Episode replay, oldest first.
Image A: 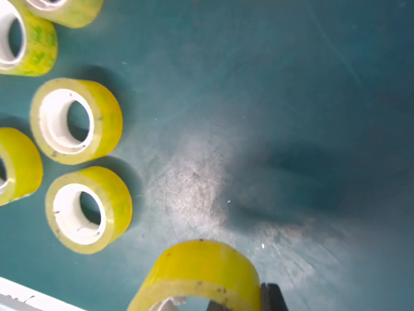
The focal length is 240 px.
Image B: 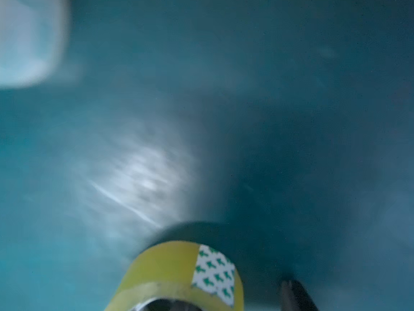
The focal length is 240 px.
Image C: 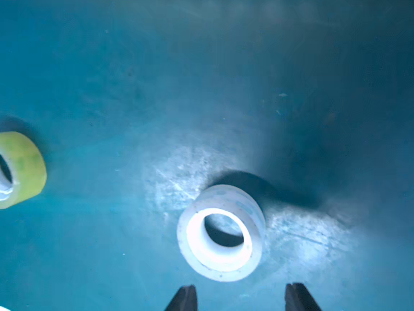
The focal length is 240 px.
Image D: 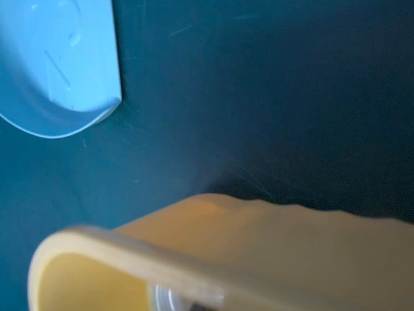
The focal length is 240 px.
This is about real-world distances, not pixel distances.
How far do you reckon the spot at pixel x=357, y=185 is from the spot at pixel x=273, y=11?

7 cm.

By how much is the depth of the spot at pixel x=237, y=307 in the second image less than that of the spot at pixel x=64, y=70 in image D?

7 cm.

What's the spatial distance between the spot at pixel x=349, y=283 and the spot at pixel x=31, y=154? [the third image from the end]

12 cm.

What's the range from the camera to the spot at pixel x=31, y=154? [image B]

9 cm.

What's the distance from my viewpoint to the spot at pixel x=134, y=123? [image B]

8 cm.

